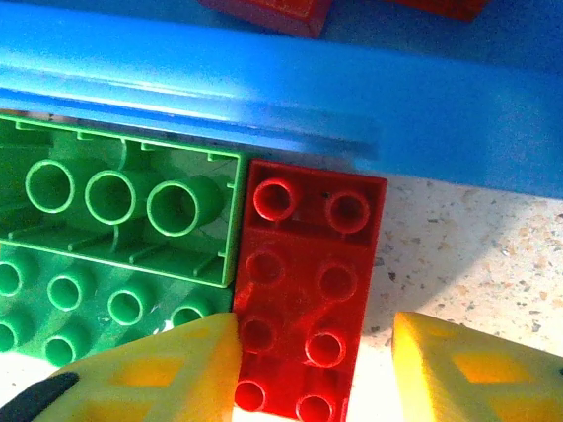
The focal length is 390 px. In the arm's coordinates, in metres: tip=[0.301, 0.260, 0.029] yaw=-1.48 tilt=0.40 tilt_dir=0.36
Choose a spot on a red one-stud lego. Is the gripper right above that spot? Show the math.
Red one-stud lego: pixel (312, 220)
Where the gripper would land: (315, 332)
Offset right in the image ~ -0.001 m
Offset up in the image ~ 0.027 m
Image right, in the arm's axes = (cos(yaw), sin(yaw)) = (cos(-1.48), sin(-1.48)) = (0.091, -0.996)
Image up, in the arm's axes = (-sin(yaw), cos(yaw)) = (0.996, 0.091)
Move = offset right * image right + offset up * image up = -0.001 * (0.091, -0.996) + 0.027 * (0.996, 0.091) = (0.027, 0.003) m
Target = tip + move = (0.301, 0.260) + (0.027, 0.003) = (0.328, 0.263) m
Length of the move = sqrt(0.027**2 + 0.003**2) = 0.027 m
Lined up (within 0.02 m)? 0.027 >= 0.02, so no
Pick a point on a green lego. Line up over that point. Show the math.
Green lego: pixel (132, 202)
Where the gripper would land: (315, 332)
Offset right in the image ~ -0.041 m
Offset up in the image ~ 0.032 m
Image right, in the arm's axes = (cos(yaw), sin(yaw)) = (cos(-1.48), sin(-1.48)) = (0.091, -0.996)
Image up, in the arm's axes = (-sin(yaw), cos(yaw)) = (0.996, 0.091)
Move = offset right * image right + offset up * image up = -0.041 * (0.091, -0.996) + 0.032 * (0.996, 0.091) = (0.028, 0.044) m
Target = tip + move = (0.301, 0.260) + (0.028, 0.044) = (0.329, 0.304) m
Length of the move = sqrt(0.028**2 + 0.044**2) = 0.052 m
Already lined up (within 0.02 m)? 0.052 >= 0.02, so no
